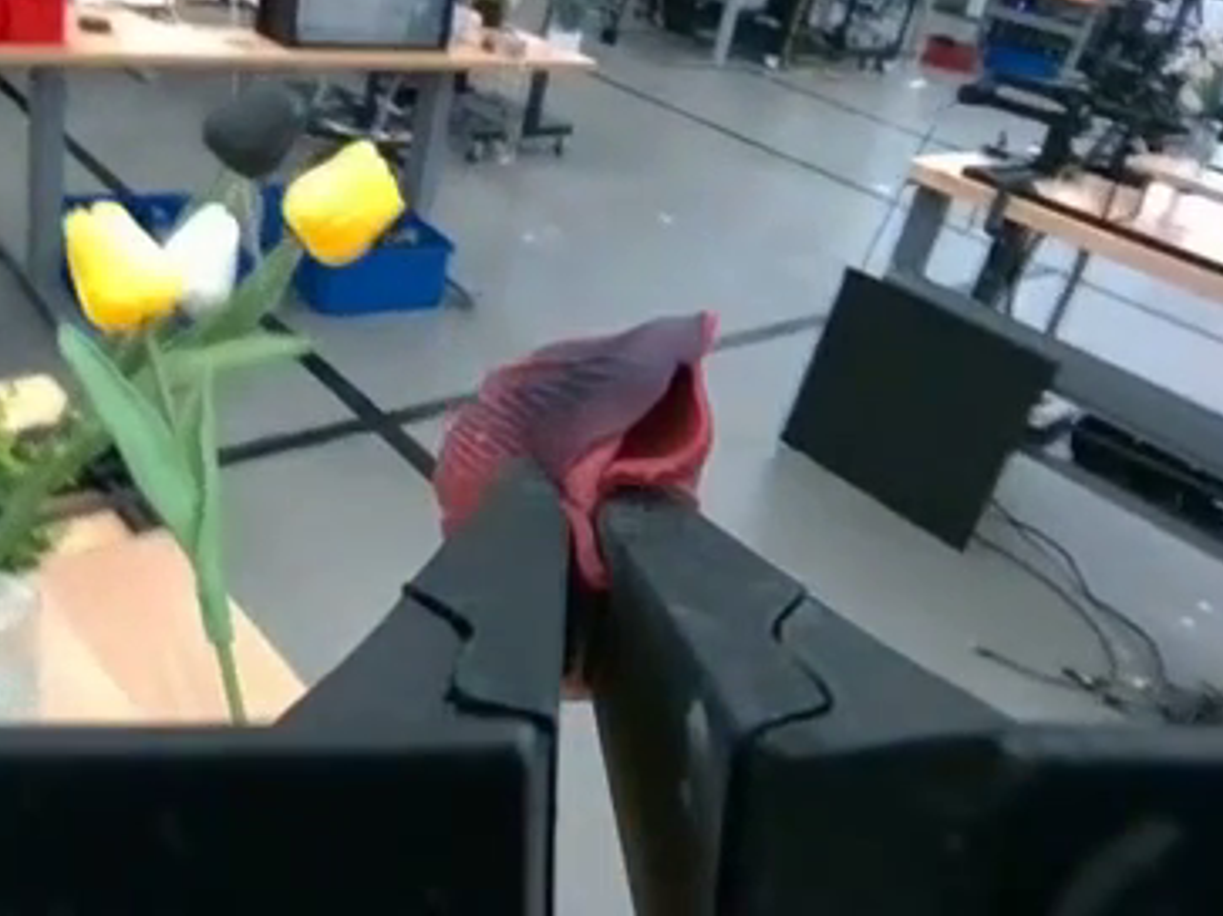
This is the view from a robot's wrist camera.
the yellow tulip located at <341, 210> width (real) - 1.8 inches
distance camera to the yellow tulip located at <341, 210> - 16.9 inches
